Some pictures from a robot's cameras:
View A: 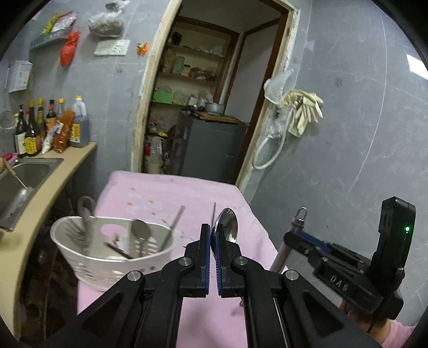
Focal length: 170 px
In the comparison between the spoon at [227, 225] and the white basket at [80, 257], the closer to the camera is the spoon.
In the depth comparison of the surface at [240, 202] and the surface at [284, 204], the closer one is the surface at [240, 202].
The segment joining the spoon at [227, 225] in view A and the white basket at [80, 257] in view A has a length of 18.9 cm.
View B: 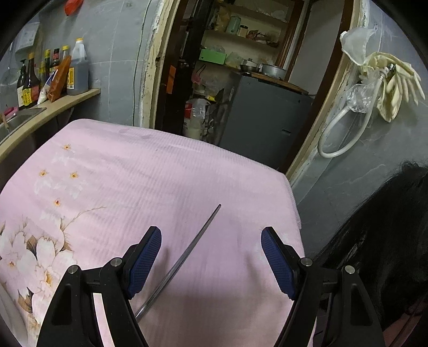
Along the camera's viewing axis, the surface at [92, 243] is 12.7 cm out.
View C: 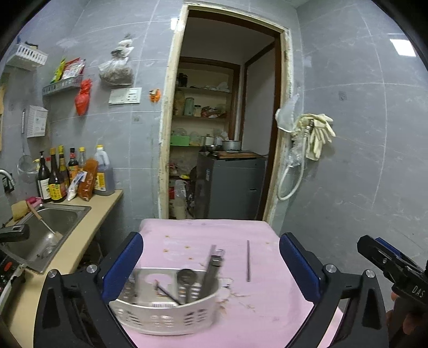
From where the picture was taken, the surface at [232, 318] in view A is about 23.3 cm away.
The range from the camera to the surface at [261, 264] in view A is 35.9 cm.
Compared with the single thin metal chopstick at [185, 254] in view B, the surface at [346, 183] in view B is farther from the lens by 33.8 cm.
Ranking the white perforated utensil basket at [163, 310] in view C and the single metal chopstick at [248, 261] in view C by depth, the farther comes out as the single metal chopstick.
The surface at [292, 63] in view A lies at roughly 71.3 cm from the camera.
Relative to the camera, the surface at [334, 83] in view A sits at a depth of 53.8 cm.
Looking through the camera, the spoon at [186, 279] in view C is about 22.9 cm away.
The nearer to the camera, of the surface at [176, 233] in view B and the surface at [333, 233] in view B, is the surface at [176, 233] in view B.
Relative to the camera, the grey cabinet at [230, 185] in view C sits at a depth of 133.9 cm.
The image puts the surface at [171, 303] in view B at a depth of 11.3 cm.
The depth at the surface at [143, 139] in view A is 82.5 cm.
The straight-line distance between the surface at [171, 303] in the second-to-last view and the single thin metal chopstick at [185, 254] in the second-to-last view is 5.1 cm.
